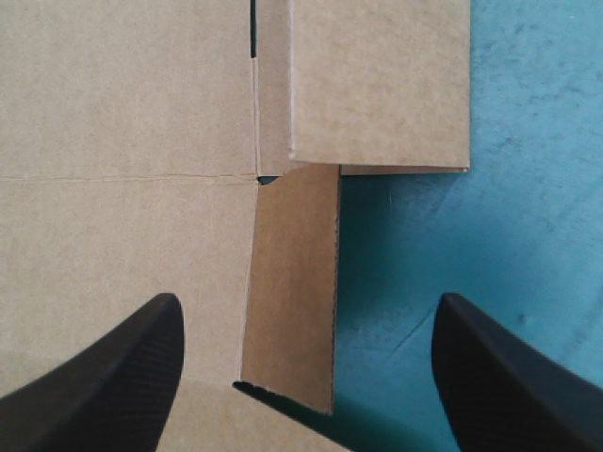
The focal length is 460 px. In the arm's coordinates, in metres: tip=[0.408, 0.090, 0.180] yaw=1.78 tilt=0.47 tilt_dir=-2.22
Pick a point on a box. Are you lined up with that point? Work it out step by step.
Box: at (143, 124)
Spot straight below the gripper: (371, 271)
Error right in the image ≈ -0.130 m
Error up in the image ≈ 0.075 m
Image right, in the arm's axes = (cos(yaw), sin(yaw)) = (cos(1.78), sin(1.78)) = (-0.208, 0.978)
Image up, in the arm's axes = (-sin(yaw), cos(yaw)) = (-0.978, -0.208)
Move = error right · image right + error up · image up = -0.130 · (-0.208, 0.978) + 0.075 · (-0.978, -0.208) = (-0.046, -0.143) m
New position = tip + move = (0.408, 0.090) + (-0.046, -0.143) = (0.362, -0.053) m
Distance to move = √((-0.046)² + (-0.143)²) = 0.150 m
Lined up (within 0.02 m)? 0.150 ≥ 0.02, so no
